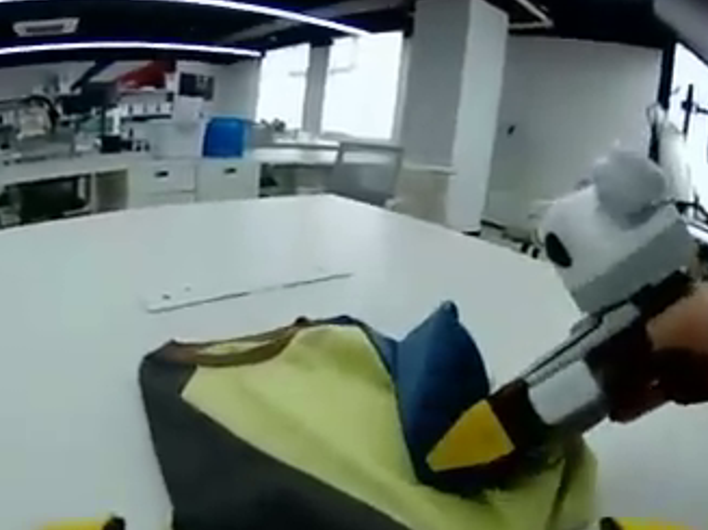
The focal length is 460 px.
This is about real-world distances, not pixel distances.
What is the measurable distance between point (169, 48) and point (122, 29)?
99.5cm

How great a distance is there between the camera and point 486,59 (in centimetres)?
448.2

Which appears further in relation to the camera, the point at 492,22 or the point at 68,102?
the point at 68,102

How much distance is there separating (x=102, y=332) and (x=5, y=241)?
533 mm

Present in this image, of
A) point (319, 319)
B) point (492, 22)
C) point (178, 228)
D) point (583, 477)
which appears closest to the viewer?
point (583, 477)

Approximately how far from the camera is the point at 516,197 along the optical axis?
542.1 centimetres

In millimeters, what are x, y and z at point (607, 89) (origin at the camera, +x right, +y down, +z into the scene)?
(2923, -2174, 4496)

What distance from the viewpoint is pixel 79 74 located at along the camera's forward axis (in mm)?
5731

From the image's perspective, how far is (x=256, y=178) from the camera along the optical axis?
2.658m

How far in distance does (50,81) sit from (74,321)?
7260 mm

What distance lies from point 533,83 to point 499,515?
19.388ft

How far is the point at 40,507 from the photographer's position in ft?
0.631

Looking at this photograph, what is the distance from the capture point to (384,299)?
22.68 inches

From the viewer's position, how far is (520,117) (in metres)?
5.283

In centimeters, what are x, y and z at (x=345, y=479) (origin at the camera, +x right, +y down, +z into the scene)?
(-0.5, 12.6, 24.9)

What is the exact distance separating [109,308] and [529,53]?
597.3cm

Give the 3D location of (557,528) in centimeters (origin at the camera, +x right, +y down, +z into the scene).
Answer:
(12.2, 15.2, 21.6)

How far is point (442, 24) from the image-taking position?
439.8 cm

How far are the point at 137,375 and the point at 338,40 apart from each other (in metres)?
7.162

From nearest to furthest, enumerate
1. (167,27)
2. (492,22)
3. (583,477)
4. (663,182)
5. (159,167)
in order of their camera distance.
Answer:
(663,182) < (583,477) < (159,167) < (492,22) < (167,27)

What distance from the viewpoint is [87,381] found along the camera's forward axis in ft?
1.069

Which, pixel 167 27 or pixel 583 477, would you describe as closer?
pixel 583 477

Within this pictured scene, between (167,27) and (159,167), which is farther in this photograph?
(167,27)
